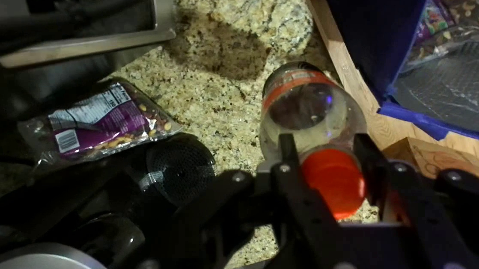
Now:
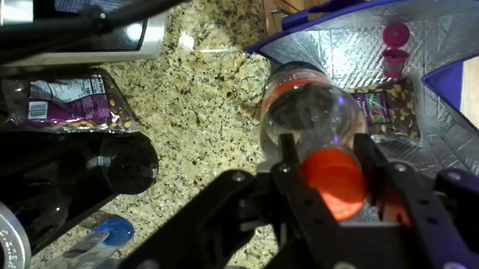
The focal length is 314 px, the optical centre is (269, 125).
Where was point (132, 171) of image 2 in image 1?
[189, 177]
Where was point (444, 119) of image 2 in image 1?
out of view
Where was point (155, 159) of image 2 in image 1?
[209, 155]
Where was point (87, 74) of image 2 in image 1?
[104, 86]
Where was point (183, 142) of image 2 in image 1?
[234, 125]
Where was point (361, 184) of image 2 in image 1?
on the gripper
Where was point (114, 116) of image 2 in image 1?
[150, 122]
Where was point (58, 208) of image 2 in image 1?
[131, 239]
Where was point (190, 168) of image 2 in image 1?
[251, 152]
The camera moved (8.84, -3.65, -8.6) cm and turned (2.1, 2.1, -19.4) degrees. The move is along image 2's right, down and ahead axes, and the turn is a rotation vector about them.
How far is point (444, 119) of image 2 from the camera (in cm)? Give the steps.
In image 1: out of view, so can't triangulate
Depth by eye ≈ 65.5 cm
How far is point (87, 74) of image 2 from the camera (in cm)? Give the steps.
In image 1: (104, 86)
Lens distortion: small
Corrected for the turn = (104, 86) rotated by (-2.1, -2.1, 19.4) degrees = (111, 42)
Shift in y = 42 − 74 = -32 px
Pixels from centre = 42 − 125 = -83 px
Depth = (focal length × move down − pixels from centre × move ahead) ÷ shift = (314 × (-3.65) − (-83) × (-8.6)) ÷ (-32) = (-1146.1 − 713.8) ÷ (-32) = -1859.9 ÷ (-32) = 58.1 cm
